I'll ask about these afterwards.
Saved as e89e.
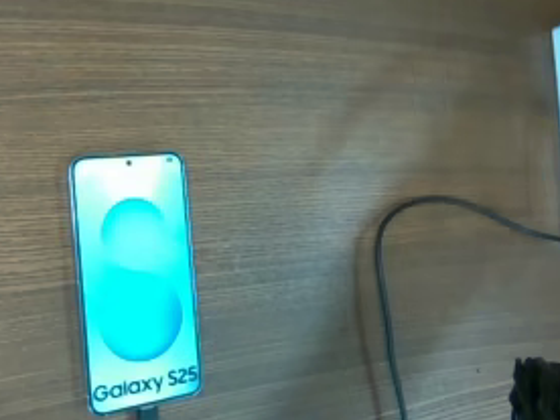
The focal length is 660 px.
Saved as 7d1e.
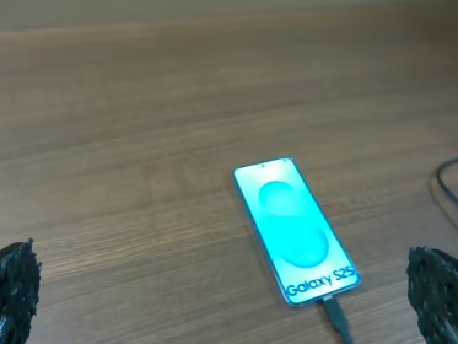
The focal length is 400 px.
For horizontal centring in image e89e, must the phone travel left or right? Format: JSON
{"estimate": "right"}
